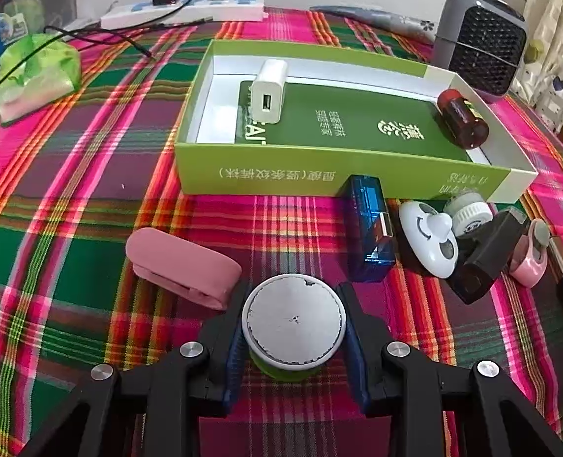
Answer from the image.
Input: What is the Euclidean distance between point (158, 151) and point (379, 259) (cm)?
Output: 14.5
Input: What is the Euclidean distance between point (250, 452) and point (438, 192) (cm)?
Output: 17.1
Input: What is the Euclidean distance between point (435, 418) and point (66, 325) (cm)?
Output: 14.5
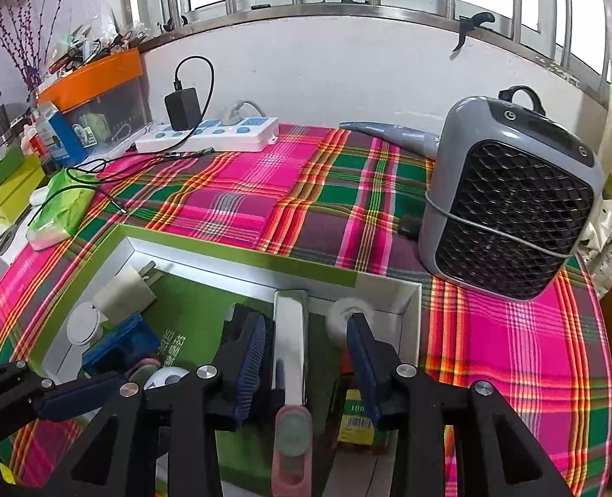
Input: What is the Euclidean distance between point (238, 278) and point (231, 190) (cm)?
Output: 12.5
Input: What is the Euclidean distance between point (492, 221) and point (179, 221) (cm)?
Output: 26.1
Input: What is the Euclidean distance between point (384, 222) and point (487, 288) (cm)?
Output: 10.9
